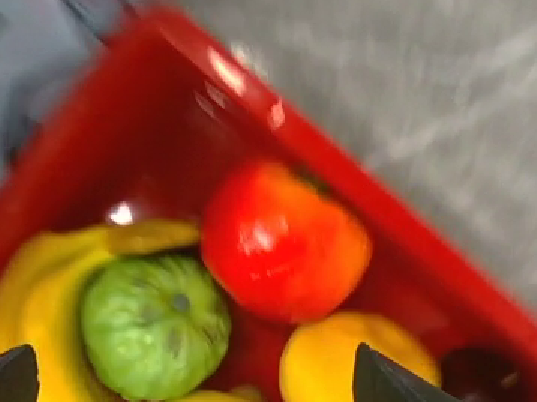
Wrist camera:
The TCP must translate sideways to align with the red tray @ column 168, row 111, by 2.0cm left.
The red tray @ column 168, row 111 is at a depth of 31.7cm.
